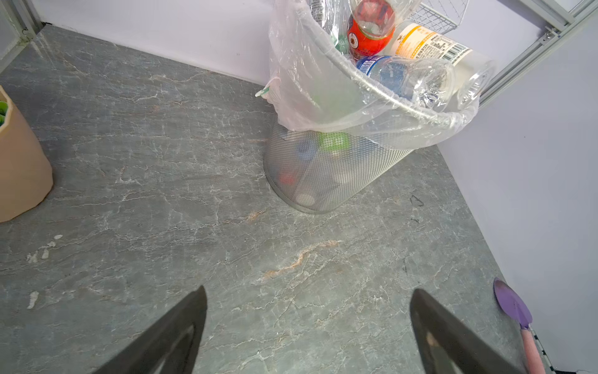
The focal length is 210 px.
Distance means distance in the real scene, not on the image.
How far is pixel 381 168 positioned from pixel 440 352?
0.254 metres

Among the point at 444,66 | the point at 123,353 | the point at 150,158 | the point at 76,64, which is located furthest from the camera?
the point at 76,64

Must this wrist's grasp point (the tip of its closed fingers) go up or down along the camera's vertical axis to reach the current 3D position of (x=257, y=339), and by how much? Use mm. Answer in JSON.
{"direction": "down", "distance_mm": 158}

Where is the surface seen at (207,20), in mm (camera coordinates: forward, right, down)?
(466, -212, -340)

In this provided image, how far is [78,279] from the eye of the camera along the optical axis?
0.265 m

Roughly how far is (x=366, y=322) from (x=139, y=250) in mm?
382

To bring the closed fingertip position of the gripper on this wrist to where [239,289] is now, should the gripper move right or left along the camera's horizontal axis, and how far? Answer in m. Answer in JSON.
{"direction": "left", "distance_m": 0.098}

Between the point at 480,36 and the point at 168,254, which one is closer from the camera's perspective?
the point at 168,254

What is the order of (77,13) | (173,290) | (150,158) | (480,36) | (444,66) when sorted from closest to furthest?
1. (444,66)
2. (173,290)
3. (150,158)
4. (77,13)
5. (480,36)

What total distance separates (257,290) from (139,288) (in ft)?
0.519

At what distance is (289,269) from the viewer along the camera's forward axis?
368mm

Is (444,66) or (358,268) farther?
(358,268)

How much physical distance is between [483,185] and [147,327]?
37.30 inches

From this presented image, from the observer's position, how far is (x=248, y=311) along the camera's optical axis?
316 mm

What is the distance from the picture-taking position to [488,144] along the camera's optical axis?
2.348ft

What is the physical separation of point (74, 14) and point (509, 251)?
48.84 inches

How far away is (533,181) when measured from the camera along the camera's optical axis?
60.8 centimetres

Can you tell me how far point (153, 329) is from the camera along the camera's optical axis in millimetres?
70

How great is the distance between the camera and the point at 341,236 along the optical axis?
44.0cm

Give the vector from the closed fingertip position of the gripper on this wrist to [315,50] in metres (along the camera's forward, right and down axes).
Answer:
(0.114, 0.013, -0.174)

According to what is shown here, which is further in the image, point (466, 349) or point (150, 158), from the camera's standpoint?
point (150, 158)

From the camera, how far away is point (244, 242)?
36.1 cm

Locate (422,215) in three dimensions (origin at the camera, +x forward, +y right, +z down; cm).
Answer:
(56.8, 32.3, 8.0)

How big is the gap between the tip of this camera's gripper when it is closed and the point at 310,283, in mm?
298

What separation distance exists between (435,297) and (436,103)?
0.412 meters

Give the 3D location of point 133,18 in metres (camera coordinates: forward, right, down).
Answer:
(0.450, -0.364, -0.331)

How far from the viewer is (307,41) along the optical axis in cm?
21.0
